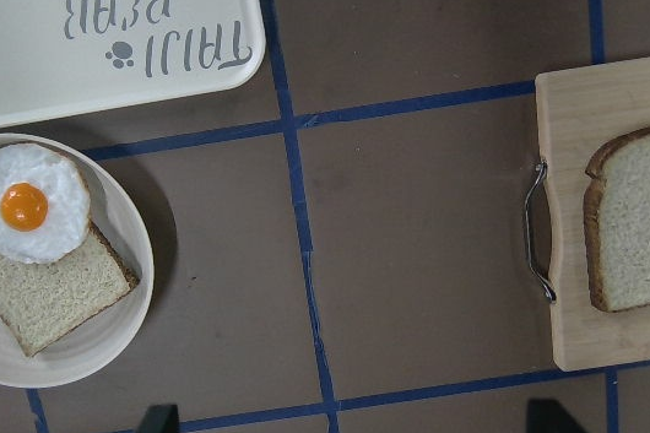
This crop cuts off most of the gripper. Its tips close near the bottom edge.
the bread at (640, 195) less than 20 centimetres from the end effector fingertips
no
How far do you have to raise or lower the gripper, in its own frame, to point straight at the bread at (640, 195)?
3.8 centimetres up
